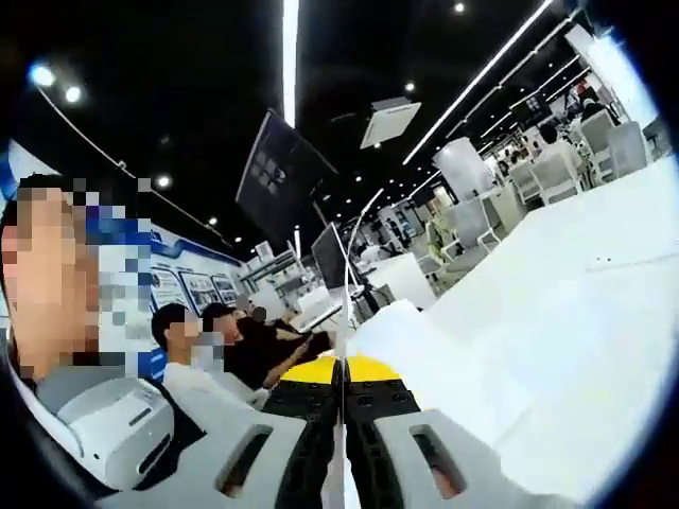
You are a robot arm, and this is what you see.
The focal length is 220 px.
* **the spot at (x=184, y=298) distance from the spot at (x=333, y=123) (metres):** 3.13
* **camera range to the spot at (x=184, y=298) (metres):** 2.11
* **the spot at (x=333, y=123) or the spot at (x=241, y=277) farther away:** spot at (x=241, y=277)
* **the spot at (x=421, y=397) or the spot at (x=268, y=89) in front:** spot at (x=421, y=397)
* **the spot at (x=326, y=246) to the spot at (x=421, y=397) straight line (metres):** 0.80
* **the spot at (x=326, y=246) distance to camera (metres):** 1.02
* **range to the spot at (x=256, y=82) (metres):** 1.63
